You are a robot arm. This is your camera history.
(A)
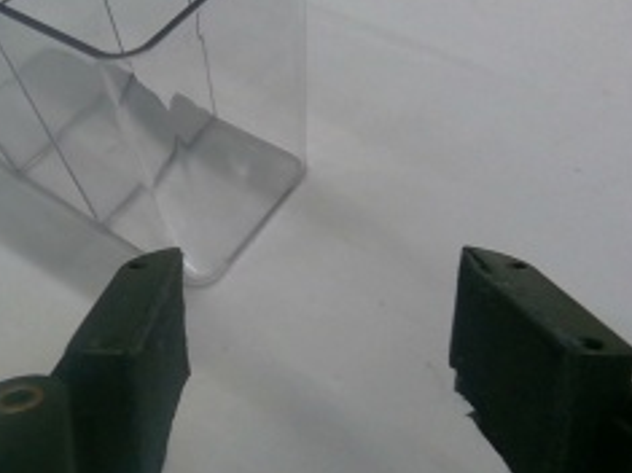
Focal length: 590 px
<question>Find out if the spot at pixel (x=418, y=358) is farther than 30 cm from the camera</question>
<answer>nope</answer>
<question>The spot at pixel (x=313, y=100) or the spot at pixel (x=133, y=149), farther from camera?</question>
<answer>Of the spot at pixel (x=313, y=100) and the spot at pixel (x=133, y=149), the more distant from the viewpoint is the spot at pixel (x=313, y=100).</answer>
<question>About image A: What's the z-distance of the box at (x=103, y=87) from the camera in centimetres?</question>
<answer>The camera is separated from the box at (x=103, y=87) by 11.6 cm.</answer>
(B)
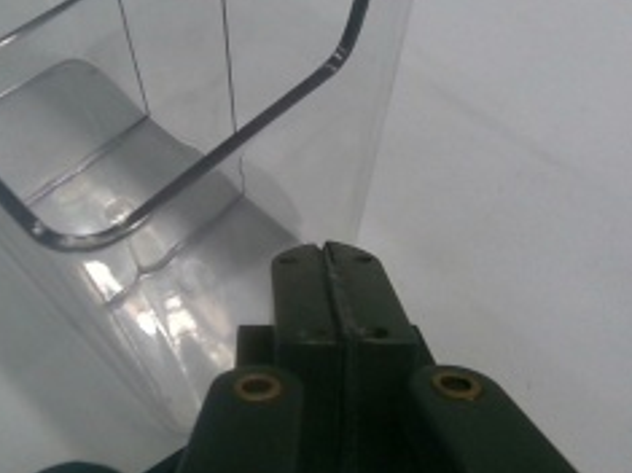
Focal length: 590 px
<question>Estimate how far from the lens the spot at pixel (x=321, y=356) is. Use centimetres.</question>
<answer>The camera sees the spot at pixel (x=321, y=356) at a depth of 7.8 cm.</answer>
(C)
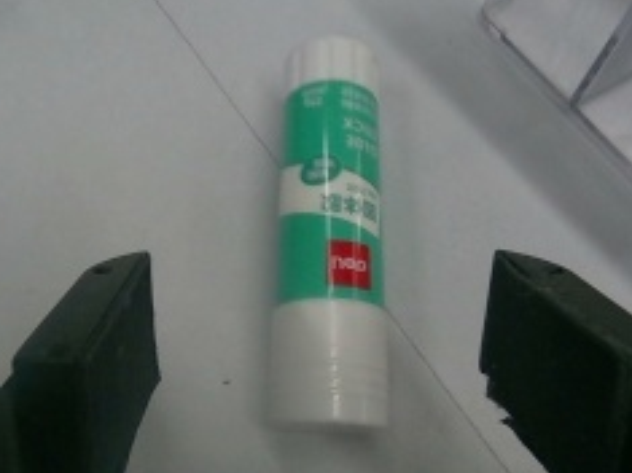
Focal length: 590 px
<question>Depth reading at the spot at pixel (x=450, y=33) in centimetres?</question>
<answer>The range from the camera to the spot at pixel (x=450, y=33) is 18.2 cm.</answer>
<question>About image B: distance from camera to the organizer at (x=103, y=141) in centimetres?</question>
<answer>The camera is separated from the organizer at (x=103, y=141) by 17.6 cm.</answer>
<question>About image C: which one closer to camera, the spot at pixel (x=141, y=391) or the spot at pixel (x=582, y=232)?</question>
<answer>Depth-wise, of the spot at pixel (x=141, y=391) and the spot at pixel (x=582, y=232), the nearer is the spot at pixel (x=141, y=391).</answer>
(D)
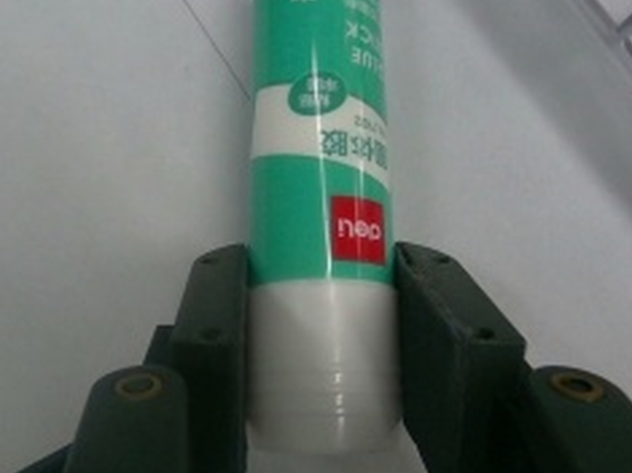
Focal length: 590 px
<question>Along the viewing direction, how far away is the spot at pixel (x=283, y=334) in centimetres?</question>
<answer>The z-distance from the camera to the spot at pixel (x=283, y=334) is 7.6 cm.</answer>
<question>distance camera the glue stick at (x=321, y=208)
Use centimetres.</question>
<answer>The depth at the glue stick at (x=321, y=208) is 8.0 cm.</answer>
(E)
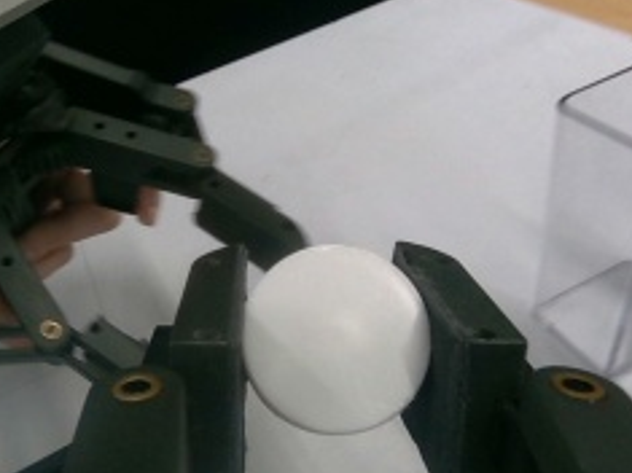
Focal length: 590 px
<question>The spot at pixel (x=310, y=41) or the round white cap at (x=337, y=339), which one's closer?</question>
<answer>For the round white cap at (x=337, y=339) versus the spot at pixel (x=310, y=41), closer to the camera is the round white cap at (x=337, y=339).</answer>
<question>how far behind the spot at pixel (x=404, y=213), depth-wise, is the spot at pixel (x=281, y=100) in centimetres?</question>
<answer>The range offset of the spot at pixel (x=281, y=100) beyond the spot at pixel (x=404, y=213) is 11.3 cm.</answer>
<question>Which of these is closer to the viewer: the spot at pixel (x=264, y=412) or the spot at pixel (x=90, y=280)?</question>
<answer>Between the spot at pixel (x=264, y=412) and the spot at pixel (x=90, y=280), the lens is nearest to the spot at pixel (x=264, y=412).</answer>
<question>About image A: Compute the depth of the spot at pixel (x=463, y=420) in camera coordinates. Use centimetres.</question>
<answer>The spot at pixel (x=463, y=420) is at a depth of 15.3 cm.</answer>
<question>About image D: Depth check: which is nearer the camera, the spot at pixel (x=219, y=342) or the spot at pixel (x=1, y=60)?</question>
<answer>Checking the spot at pixel (x=219, y=342) against the spot at pixel (x=1, y=60), the one with less depth is the spot at pixel (x=219, y=342).</answer>
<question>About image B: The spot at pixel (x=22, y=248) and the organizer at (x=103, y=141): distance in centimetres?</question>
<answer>The organizer at (x=103, y=141) lies at a distance from the spot at pixel (x=22, y=248) of about 4.2 cm.</answer>
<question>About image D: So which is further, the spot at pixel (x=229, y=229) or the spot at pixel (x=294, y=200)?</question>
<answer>Of the pair the spot at pixel (x=229, y=229) and the spot at pixel (x=294, y=200), the one farther out is the spot at pixel (x=229, y=229).</answer>
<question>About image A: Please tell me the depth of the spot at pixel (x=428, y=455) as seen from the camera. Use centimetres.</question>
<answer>From the look of it, the spot at pixel (x=428, y=455) is 14.8 cm from the camera.</answer>
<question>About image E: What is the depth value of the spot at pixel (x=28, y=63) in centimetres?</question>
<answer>Seen from the camera, the spot at pixel (x=28, y=63) lies at a depth of 15.9 cm.</answer>
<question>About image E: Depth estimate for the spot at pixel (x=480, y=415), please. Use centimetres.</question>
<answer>From the look of it, the spot at pixel (x=480, y=415) is 7.7 cm from the camera.</answer>
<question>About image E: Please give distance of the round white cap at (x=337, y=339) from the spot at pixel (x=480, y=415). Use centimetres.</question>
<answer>The straight-line distance between the round white cap at (x=337, y=339) and the spot at pixel (x=480, y=415) is 2.1 cm.</answer>
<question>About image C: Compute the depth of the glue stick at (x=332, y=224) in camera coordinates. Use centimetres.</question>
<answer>The glue stick at (x=332, y=224) is at a depth of 13.0 cm.</answer>
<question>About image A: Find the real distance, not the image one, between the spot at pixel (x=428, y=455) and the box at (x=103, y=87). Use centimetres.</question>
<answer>From the spot at pixel (x=428, y=455) to the box at (x=103, y=87) it is 11.6 cm.</answer>
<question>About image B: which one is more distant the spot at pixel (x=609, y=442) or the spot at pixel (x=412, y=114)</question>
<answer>In terms of distance to the camera, between the spot at pixel (x=609, y=442) and the spot at pixel (x=412, y=114) the larger belongs to the spot at pixel (x=412, y=114).</answer>
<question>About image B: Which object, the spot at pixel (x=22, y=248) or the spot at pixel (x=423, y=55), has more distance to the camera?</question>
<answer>Checking the spot at pixel (x=22, y=248) against the spot at pixel (x=423, y=55), the farther from the camera turns out to be the spot at pixel (x=423, y=55).</answer>
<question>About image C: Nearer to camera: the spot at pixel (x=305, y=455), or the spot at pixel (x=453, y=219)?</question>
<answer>For the spot at pixel (x=305, y=455) versus the spot at pixel (x=453, y=219), closer to the camera is the spot at pixel (x=305, y=455).</answer>
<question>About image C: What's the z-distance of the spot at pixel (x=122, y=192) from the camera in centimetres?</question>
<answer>The z-distance from the camera to the spot at pixel (x=122, y=192) is 16.3 cm.</answer>
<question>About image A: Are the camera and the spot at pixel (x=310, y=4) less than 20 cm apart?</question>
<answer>nope</answer>
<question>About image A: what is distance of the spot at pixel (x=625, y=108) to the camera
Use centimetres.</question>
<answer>The range from the camera to the spot at pixel (x=625, y=108) is 21.4 cm.</answer>
